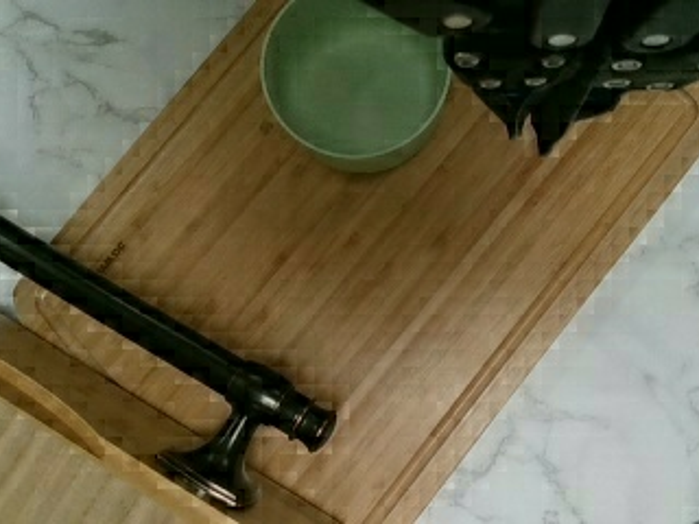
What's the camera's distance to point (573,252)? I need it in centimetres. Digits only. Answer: 42.0
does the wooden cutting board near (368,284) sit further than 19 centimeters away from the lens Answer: Yes.
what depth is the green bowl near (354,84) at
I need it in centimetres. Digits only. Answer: 44.9
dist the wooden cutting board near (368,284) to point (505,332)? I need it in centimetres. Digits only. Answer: 9.3
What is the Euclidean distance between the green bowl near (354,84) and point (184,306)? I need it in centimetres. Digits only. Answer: 18.4
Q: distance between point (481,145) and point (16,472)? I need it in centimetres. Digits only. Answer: 35.2
